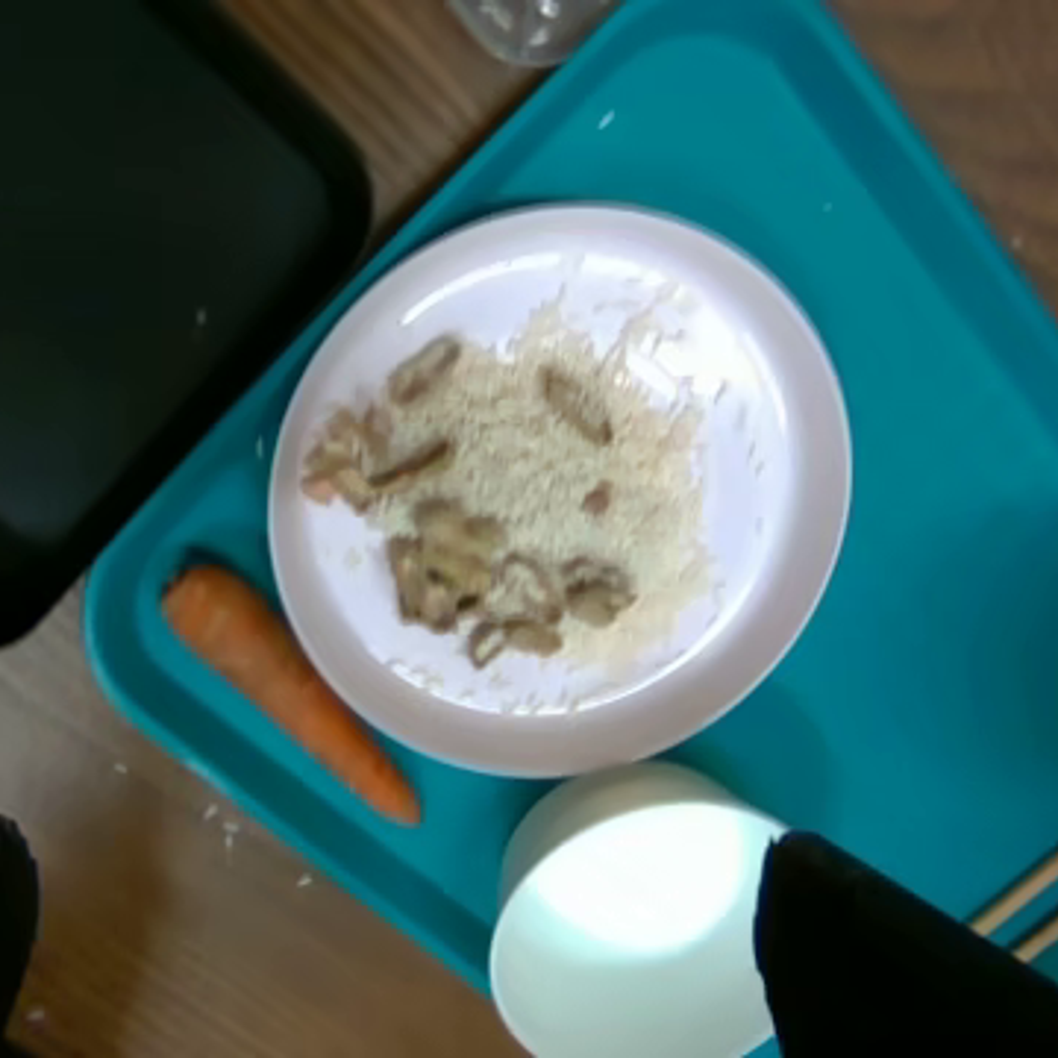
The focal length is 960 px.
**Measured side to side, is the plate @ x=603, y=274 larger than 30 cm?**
no

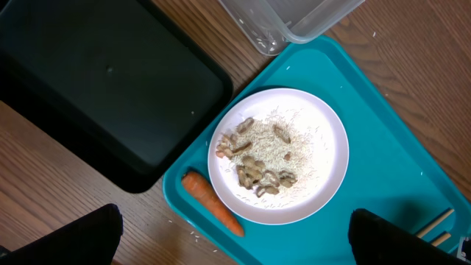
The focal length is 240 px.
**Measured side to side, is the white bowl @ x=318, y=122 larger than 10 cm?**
yes

